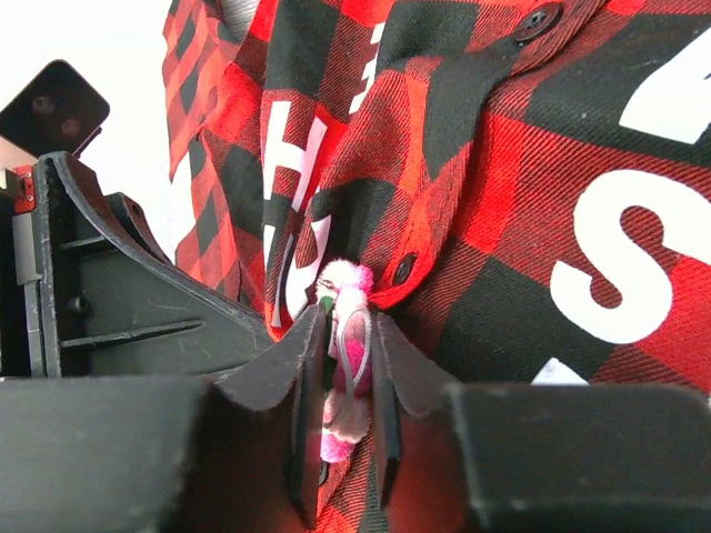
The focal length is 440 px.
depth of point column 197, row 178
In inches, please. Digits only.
12.1
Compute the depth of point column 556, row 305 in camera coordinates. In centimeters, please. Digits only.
10.0
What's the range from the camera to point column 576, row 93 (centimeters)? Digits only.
8.6
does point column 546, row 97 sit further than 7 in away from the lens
nope
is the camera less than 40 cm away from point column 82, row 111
yep
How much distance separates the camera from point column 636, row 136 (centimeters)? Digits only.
7.8
